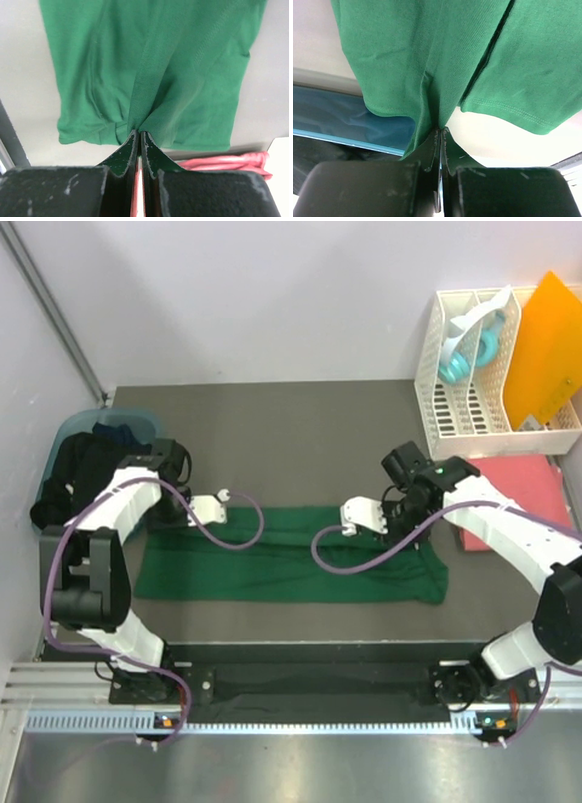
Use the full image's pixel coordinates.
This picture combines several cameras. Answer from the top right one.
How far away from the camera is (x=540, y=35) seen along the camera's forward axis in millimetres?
125

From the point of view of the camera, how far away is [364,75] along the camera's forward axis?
0.529ft

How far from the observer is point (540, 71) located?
0.494 ft

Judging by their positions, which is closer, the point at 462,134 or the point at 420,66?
the point at 420,66

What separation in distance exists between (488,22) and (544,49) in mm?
64

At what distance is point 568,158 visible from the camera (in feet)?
0.969

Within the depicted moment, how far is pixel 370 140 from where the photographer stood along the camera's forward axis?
0.174 meters

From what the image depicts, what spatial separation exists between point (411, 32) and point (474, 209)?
13.2cm

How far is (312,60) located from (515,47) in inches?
7.91

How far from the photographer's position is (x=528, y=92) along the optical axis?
17.2 centimetres

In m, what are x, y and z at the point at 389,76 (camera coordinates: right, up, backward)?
(-0.046, 0.030, -0.162)

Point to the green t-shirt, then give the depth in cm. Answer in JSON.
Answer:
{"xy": [406, 54], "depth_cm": 14.7}

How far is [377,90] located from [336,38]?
0.188ft

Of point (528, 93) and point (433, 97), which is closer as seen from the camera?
point (433, 97)

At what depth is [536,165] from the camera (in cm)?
3.4

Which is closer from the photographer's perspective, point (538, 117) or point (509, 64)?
point (509, 64)

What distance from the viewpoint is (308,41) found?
16.6cm

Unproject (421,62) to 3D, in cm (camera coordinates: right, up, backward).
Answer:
(-1.6, 3.9, -14.7)
